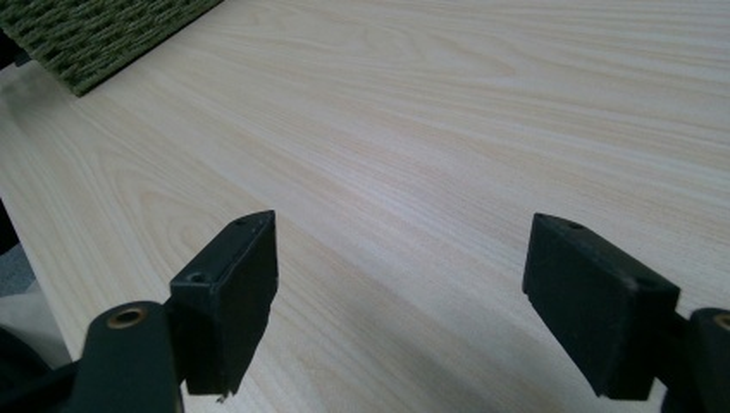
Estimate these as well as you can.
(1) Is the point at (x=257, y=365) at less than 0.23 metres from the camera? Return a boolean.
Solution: true
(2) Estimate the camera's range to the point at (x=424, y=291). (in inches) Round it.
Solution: 5 inches
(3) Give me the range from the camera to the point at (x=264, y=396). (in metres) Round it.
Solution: 0.13 metres
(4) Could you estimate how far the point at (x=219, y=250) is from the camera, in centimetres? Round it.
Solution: 8 centimetres
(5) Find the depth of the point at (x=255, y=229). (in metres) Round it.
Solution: 0.09 metres
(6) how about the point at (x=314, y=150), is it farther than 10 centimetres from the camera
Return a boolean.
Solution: true
